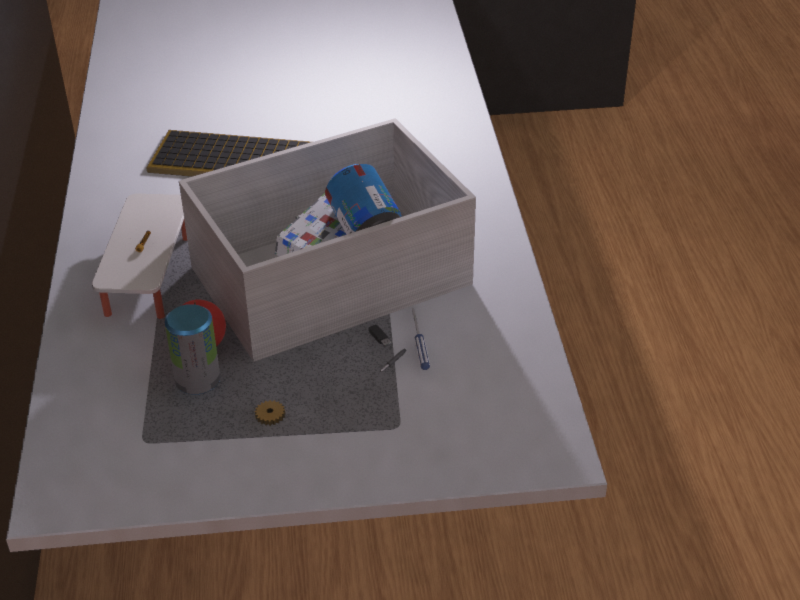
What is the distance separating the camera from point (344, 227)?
183.4cm

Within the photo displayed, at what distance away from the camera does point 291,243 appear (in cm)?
182.3

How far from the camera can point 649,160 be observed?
331.1 cm

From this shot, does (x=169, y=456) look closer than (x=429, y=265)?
Yes

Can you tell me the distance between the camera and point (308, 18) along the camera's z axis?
2674 mm

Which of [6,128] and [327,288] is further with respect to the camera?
[6,128]

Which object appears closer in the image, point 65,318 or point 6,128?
point 65,318

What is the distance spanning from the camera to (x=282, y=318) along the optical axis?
5.904 feet

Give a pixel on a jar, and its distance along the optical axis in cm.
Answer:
(360, 198), 181.4 cm

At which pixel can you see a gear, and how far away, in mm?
[270,413], 1725 mm

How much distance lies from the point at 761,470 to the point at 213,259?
4.062ft

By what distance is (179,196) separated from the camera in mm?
2028

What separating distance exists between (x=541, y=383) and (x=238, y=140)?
813mm

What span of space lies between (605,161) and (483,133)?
108.2 cm

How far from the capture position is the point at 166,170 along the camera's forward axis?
86.70 inches

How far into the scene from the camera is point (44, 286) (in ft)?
8.285

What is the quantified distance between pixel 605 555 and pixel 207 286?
0.920 metres

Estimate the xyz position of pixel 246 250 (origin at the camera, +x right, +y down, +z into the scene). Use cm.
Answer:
(-25.4, -8.2, 202.2)

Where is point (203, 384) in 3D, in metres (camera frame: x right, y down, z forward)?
(-0.282, 0.121, 1.755)
